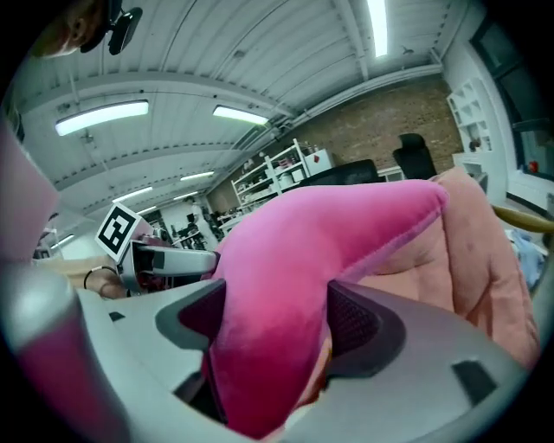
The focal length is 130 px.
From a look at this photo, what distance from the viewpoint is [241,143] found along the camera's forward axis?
3.586 m

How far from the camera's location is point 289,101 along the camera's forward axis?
2.439m

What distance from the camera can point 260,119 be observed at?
7.771 feet

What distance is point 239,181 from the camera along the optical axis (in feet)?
14.986

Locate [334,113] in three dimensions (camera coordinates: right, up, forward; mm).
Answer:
(1383, 2559, 2535)

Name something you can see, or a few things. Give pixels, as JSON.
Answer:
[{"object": "star pillow", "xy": [338, 229]}, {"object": "blanket", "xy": [477, 252]}]

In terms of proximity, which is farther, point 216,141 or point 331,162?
point 216,141

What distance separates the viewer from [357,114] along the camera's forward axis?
224.7cm

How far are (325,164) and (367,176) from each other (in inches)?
90.56

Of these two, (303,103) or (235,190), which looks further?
(235,190)

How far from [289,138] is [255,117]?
1.513 metres

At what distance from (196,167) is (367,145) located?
5.256 m

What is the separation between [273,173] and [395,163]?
119.89 inches

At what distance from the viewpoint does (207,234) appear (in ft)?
10.244

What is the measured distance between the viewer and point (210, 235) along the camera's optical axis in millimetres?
3170

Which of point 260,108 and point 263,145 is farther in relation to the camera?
point 263,145

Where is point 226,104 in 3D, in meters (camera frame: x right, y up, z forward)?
(-0.977, 2.186, 1.928)

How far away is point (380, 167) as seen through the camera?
2423 mm
